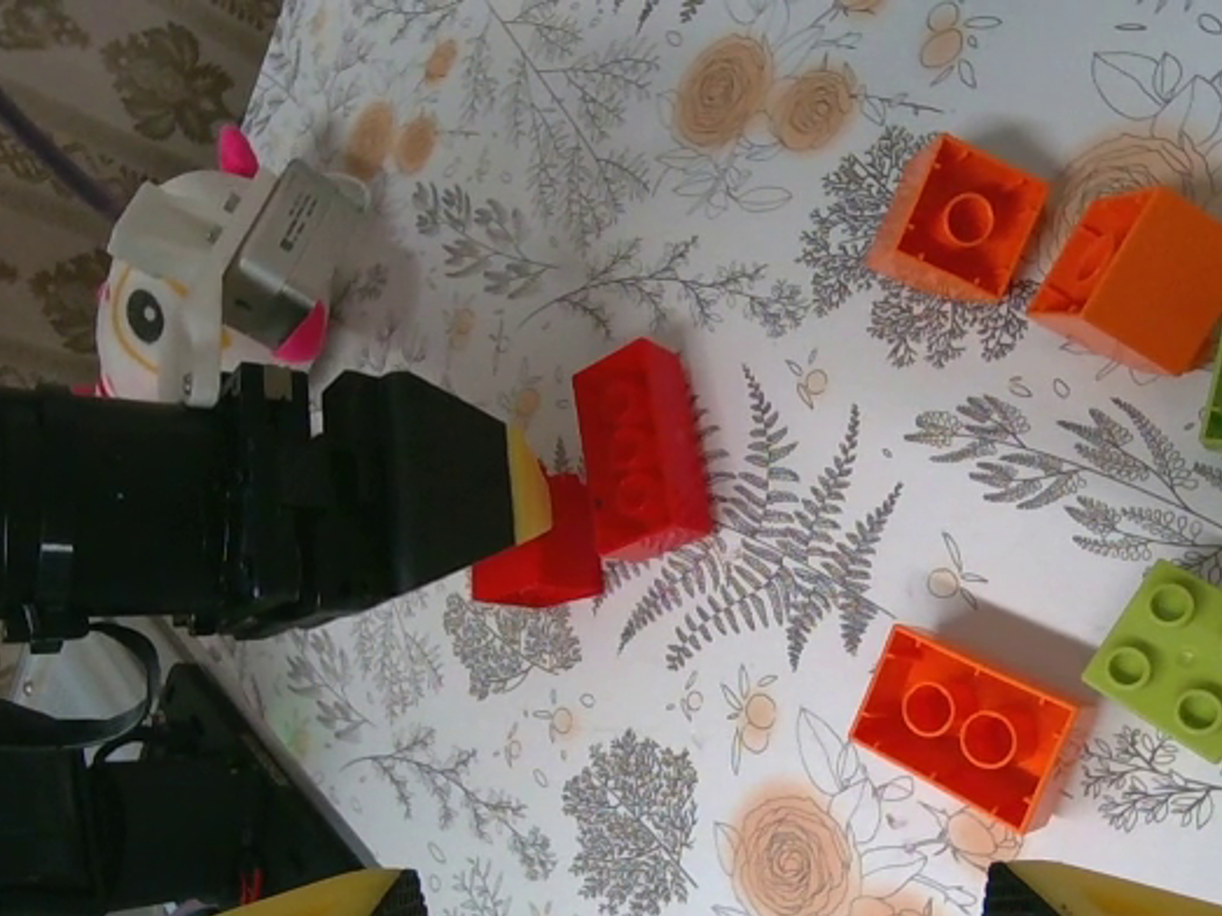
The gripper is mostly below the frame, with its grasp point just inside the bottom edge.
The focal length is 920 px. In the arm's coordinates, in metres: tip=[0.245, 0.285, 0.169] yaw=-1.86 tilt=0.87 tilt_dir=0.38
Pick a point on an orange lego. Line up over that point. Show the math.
Orange lego: pixel (970, 725)
Where the gripper would land: (1090, 813)
Error right in the picture ≈ -0.020 m
Error up in the picture ≈ 0.021 m
Picture right, in the arm's axes = (cos(yaw), sin(yaw)) = (cos(-1.86), sin(-1.86)) = (-0.285, -0.958)
Picture up, in the arm's axes = (-sin(yaw), cos(yaw)) = (0.958, -0.285)
Move = error right × picture right + error up × picture up = -0.020 × (-0.285, -0.958) + 0.021 × (0.958, -0.285) = (0.026, 0.013) m
Target = tip + move = (0.245, 0.285) + (0.026, 0.013) = (0.271, 0.298) m
Length of the move = √(0.026² + 0.013²) = 0.029 m
Lined up before the move (within 0.02 m)? 0.029 ≥ 0.02, so no
